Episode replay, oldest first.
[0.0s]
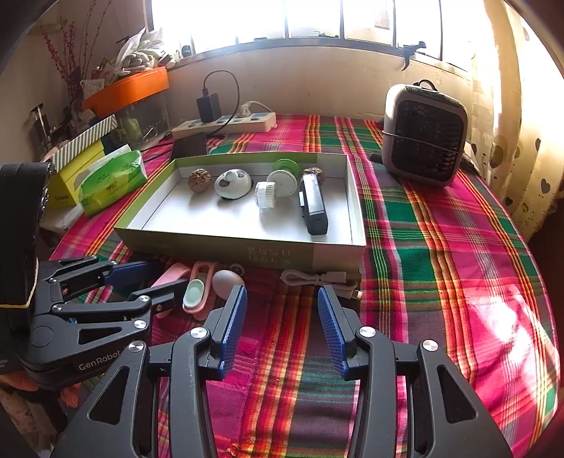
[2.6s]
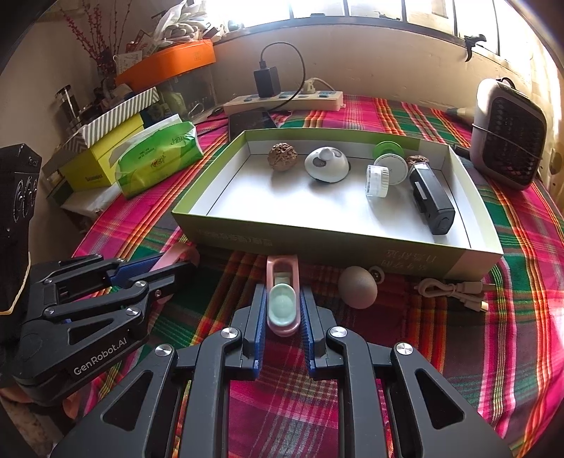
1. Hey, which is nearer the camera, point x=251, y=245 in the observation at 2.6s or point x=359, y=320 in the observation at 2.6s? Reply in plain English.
Of point x=251, y=245 in the observation at 2.6s and point x=359, y=320 in the observation at 2.6s, the camera is closer to point x=359, y=320 in the observation at 2.6s.
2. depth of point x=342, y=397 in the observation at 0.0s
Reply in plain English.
From the lens, point x=342, y=397 in the observation at 0.0s is about 10.5 centimeters away.
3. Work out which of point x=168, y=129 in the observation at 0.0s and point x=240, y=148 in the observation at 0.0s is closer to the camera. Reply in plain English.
Comparing how far point x=168, y=129 in the observation at 0.0s and point x=240, y=148 in the observation at 0.0s are from the camera, the nearer is point x=240, y=148 in the observation at 0.0s.
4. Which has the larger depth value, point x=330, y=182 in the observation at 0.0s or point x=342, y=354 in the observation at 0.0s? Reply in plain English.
Between point x=342, y=354 in the observation at 0.0s and point x=330, y=182 in the observation at 0.0s, the one that lies farther from the camera is point x=330, y=182 in the observation at 0.0s.
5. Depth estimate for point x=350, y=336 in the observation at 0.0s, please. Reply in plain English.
Along the camera's viewing axis, point x=350, y=336 in the observation at 0.0s is 7.4 centimeters out.
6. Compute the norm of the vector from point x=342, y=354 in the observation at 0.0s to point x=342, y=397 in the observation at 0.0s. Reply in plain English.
The direct distance between point x=342, y=354 in the observation at 0.0s and point x=342, y=397 in the observation at 0.0s works out to 7.1 centimeters.
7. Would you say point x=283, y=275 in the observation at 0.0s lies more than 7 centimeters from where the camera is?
Yes
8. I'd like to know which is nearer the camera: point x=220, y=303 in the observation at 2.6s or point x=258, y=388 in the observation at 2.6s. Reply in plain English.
Point x=220, y=303 in the observation at 2.6s and point x=258, y=388 in the observation at 2.6s differ in depth, and the closer of them is point x=258, y=388 in the observation at 2.6s.
